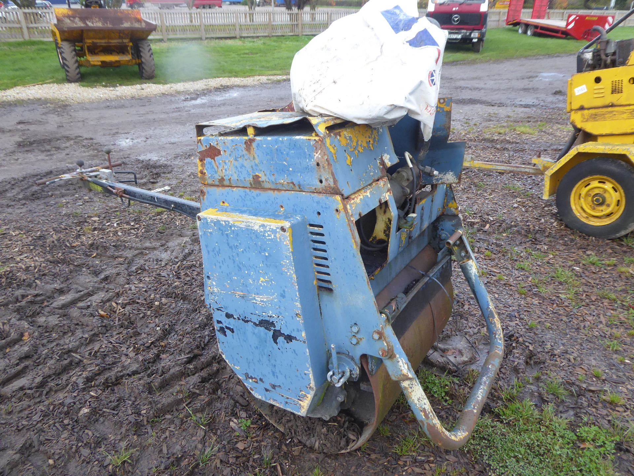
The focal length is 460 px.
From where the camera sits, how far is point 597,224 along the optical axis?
477 cm

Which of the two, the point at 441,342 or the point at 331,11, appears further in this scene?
the point at 331,11

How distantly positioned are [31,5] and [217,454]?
2590 cm

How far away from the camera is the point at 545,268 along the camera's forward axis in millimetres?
4355

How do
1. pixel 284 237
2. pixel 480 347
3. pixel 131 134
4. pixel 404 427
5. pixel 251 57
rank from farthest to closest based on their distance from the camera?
pixel 251 57 > pixel 131 134 > pixel 480 347 > pixel 404 427 > pixel 284 237

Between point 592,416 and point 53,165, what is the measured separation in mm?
7749

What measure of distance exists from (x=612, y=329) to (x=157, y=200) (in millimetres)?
3626

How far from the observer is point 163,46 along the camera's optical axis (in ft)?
61.1

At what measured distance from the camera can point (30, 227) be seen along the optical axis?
522 cm

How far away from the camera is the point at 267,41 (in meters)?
21.3

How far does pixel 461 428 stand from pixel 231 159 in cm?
170

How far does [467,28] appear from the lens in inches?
690

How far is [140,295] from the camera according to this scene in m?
4.00

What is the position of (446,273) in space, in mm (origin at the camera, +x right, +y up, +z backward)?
(899, -247, -3211)

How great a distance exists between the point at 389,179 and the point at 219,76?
14.1 meters

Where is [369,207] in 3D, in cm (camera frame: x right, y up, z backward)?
(24, 14, -216)

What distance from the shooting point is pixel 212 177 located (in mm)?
2301

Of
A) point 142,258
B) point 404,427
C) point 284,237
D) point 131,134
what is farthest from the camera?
point 131,134

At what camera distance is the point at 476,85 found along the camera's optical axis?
1355 centimetres

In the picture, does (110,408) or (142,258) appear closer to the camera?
(110,408)

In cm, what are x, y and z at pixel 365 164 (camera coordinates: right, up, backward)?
(23, 35, -219)

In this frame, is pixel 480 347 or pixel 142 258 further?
pixel 142 258

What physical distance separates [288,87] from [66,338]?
1109 centimetres
